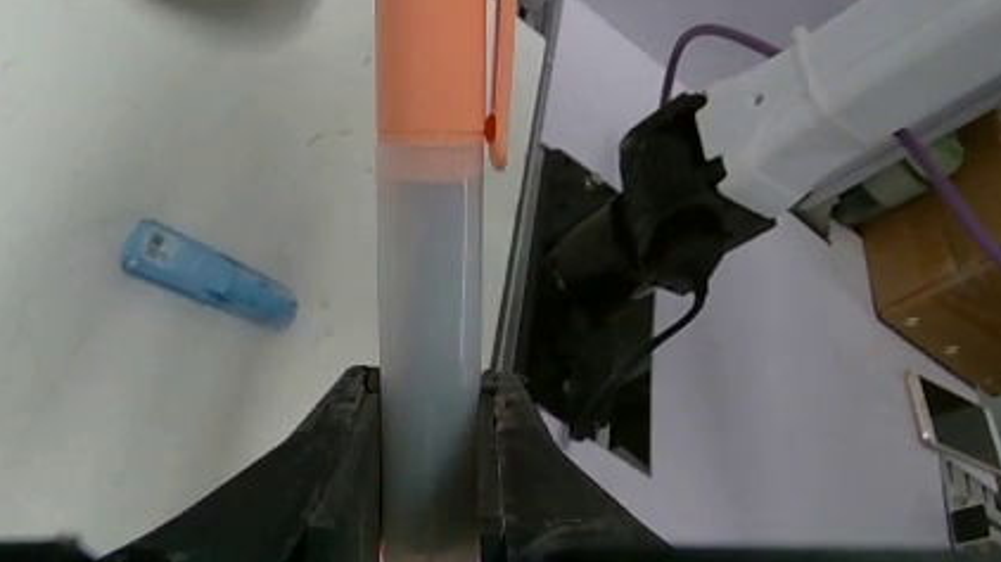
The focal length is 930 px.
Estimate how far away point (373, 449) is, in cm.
10.6
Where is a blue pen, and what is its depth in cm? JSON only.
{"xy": [162, 254], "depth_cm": 41.5}
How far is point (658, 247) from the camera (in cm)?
51.6
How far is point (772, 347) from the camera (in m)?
0.743
